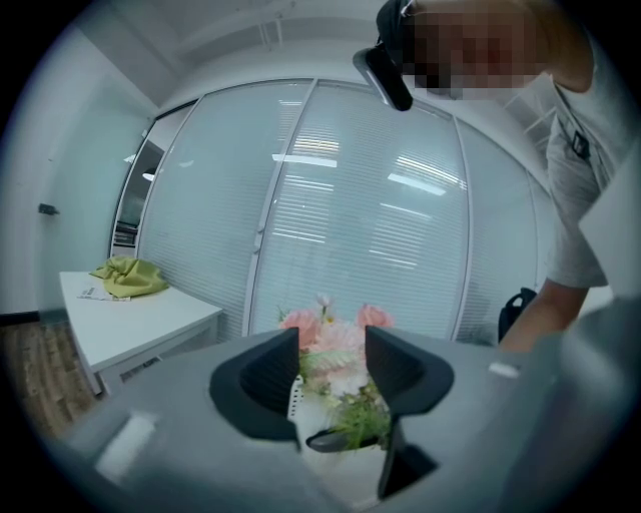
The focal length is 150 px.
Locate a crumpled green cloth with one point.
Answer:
[129,278]

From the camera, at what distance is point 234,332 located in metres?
0.681

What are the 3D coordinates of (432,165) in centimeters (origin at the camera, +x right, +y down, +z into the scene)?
(66.9, -55.7, 73.6)

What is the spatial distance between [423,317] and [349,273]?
0.488 meters

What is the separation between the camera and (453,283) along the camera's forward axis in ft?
2.304

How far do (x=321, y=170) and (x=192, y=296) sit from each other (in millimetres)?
1009

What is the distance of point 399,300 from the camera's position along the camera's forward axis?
70.7cm

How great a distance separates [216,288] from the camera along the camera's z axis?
2.289 ft

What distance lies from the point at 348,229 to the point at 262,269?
1.521 feet

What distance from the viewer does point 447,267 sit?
2.322 feet

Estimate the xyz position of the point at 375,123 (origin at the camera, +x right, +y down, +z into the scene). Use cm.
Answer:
(32.5, -84.7, 75.8)

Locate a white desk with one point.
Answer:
[141,320]

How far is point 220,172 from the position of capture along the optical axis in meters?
0.739

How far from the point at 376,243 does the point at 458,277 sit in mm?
554

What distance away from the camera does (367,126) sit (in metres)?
0.757

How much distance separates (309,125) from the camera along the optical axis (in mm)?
760
